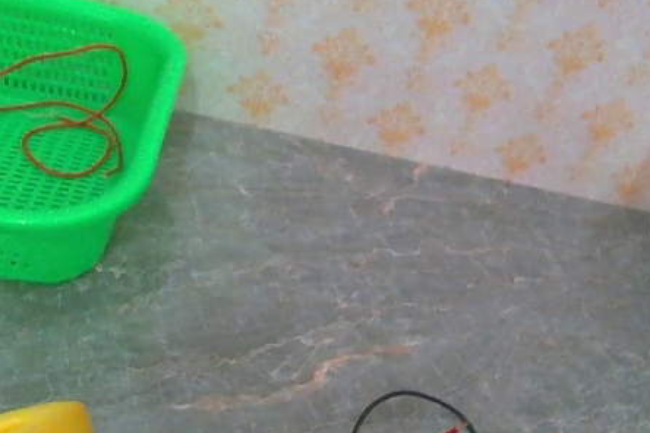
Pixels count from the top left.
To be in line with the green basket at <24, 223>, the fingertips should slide 18.7 centimetres left.
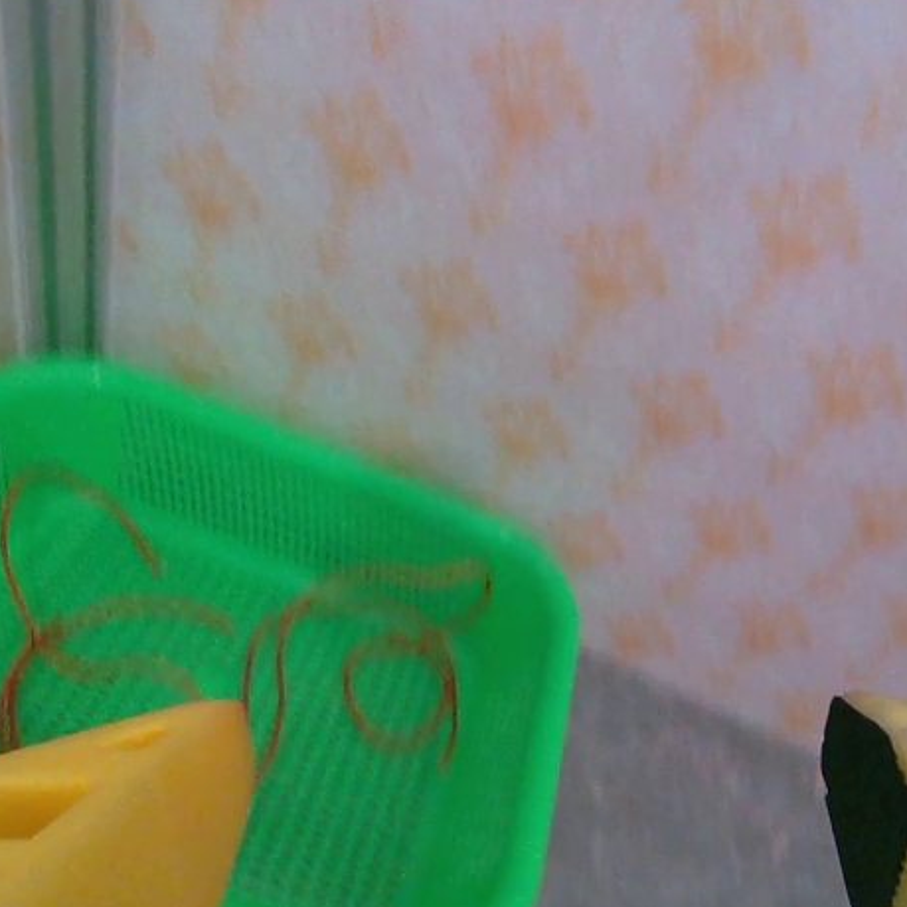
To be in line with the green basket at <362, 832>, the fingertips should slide 9.4 centimetres left.
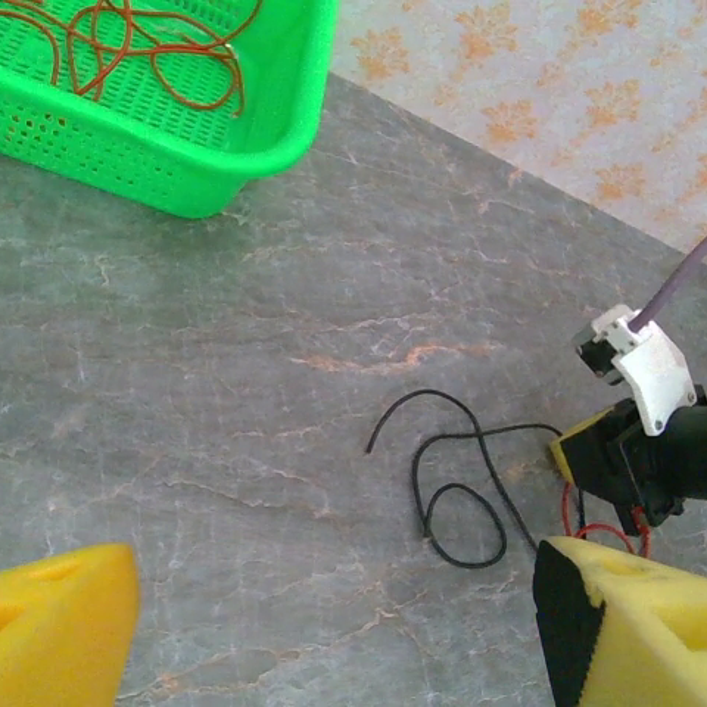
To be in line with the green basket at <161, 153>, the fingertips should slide 9.4 centimetres left.
